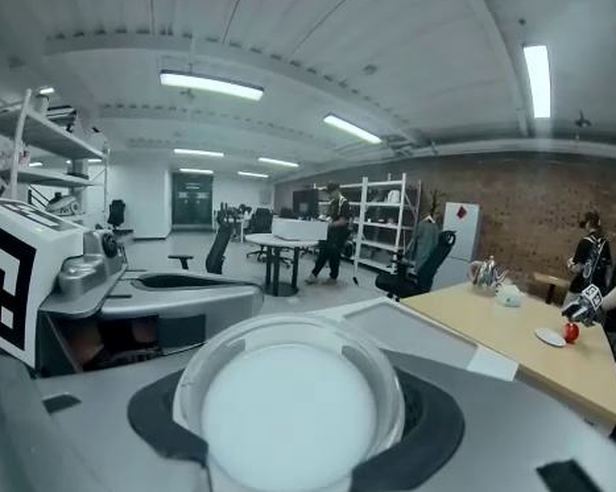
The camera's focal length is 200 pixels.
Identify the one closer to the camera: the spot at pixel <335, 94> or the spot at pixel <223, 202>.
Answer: the spot at pixel <335, 94>
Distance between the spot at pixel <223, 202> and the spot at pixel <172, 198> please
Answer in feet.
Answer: 6.3 feet
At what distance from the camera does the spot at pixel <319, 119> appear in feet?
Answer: 11.0 feet
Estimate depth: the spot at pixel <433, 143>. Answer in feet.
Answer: 10.0 feet
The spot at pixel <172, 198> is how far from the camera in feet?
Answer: 19.9 feet
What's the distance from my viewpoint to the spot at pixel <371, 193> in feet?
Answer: 15.0 feet
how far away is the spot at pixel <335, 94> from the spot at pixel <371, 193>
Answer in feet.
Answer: 8.8 feet
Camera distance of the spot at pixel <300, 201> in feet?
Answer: 16.2 feet
